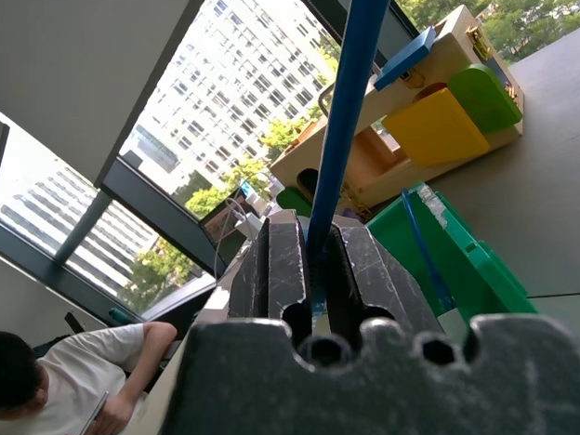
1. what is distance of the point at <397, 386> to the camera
2.1 inches
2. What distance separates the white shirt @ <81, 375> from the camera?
41.8 inches
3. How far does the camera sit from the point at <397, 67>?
14.4 inches
